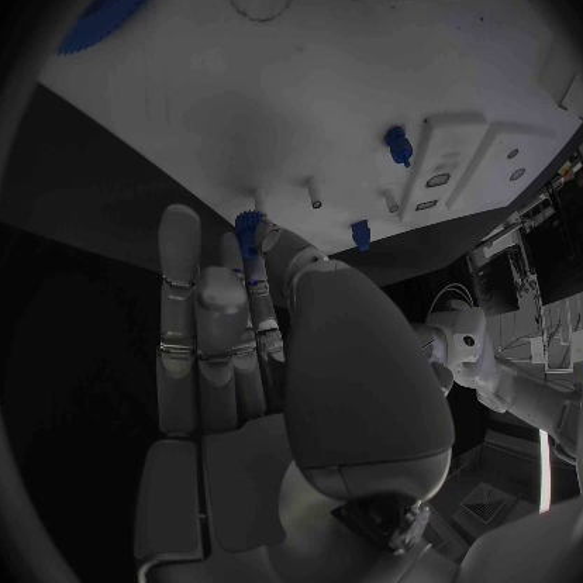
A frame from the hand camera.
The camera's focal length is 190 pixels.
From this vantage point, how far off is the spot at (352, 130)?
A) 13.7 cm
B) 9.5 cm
B) 9.5 cm
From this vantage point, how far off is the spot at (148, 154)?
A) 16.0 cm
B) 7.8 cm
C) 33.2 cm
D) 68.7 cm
B) 7.8 cm
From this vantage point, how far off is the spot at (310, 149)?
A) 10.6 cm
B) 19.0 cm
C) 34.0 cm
A) 10.6 cm
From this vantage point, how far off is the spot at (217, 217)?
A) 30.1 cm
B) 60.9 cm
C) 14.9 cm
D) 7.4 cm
C) 14.9 cm
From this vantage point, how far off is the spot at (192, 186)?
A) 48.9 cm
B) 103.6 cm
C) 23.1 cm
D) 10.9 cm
D) 10.9 cm
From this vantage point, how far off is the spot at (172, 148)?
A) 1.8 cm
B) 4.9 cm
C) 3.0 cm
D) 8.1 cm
D) 8.1 cm
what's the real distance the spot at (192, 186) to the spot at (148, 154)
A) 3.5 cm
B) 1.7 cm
A) 3.5 cm
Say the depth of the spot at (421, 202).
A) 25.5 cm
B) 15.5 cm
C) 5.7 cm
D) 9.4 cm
B) 15.5 cm
